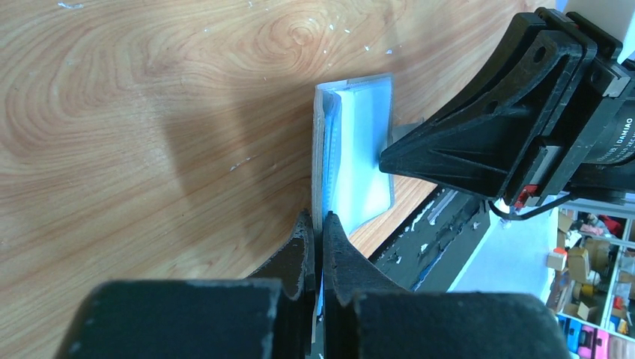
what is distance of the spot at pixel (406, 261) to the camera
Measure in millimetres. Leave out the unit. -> 296
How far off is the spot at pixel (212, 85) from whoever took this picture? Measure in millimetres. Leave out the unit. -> 150
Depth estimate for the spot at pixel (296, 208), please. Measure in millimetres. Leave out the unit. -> 196
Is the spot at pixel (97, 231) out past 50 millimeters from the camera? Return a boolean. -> True
